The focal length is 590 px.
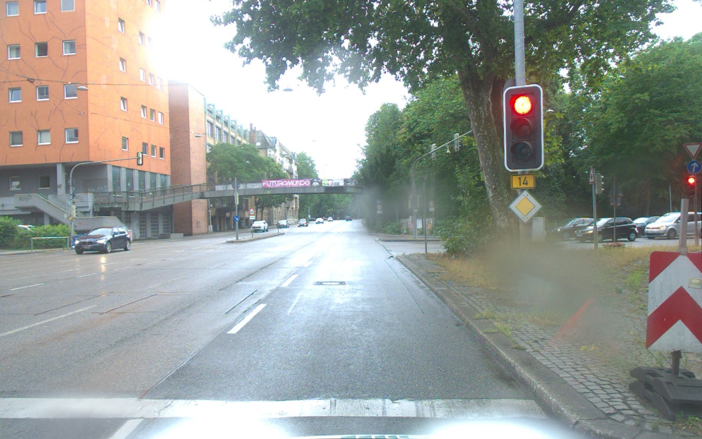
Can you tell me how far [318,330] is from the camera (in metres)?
8.28

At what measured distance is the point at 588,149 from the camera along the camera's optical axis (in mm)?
65168

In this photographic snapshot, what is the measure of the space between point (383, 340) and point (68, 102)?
56.3 meters

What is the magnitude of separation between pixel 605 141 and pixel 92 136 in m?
51.3

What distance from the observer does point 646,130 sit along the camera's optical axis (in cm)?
5501

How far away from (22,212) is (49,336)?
55136 mm

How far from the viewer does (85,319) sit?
950cm

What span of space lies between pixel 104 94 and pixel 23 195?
12.9m

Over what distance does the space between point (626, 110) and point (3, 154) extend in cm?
6366

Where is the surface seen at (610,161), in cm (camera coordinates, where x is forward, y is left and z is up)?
(6032, -2587, 532)

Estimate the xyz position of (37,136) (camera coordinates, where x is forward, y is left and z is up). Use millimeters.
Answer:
(55790, 30163, 7125)

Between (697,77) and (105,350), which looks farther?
(697,77)

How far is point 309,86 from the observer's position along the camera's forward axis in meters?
25.2

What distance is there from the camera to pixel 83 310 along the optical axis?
33.7ft

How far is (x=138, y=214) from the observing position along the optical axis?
6392 cm

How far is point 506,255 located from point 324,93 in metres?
10.7

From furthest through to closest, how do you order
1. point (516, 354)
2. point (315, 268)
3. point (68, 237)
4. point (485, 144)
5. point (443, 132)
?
point (443, 132) > point (68, 237) > point (485, 144) > point (315, 268) > point (516, 354)

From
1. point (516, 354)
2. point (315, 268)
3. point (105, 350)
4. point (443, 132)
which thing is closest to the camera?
point (516, 354)

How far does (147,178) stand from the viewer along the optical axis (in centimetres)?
6643

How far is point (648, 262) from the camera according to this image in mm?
17846

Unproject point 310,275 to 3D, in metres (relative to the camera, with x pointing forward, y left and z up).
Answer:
(16.60, 1.29, -1.59)

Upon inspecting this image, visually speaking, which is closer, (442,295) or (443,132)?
(442,295)

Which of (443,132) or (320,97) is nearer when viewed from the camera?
(320,97)
